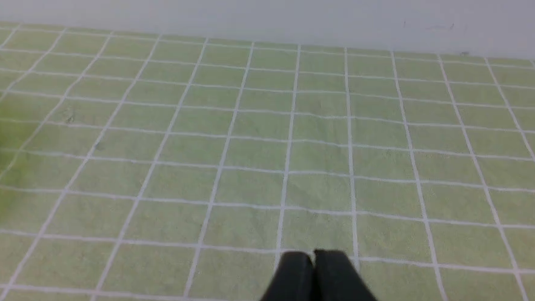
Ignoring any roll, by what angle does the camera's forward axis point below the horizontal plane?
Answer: 36 deg
